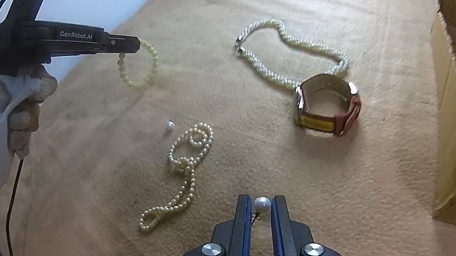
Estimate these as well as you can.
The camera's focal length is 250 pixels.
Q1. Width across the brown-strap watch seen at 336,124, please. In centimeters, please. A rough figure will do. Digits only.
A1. 5

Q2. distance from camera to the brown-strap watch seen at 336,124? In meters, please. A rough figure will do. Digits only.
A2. 0.18

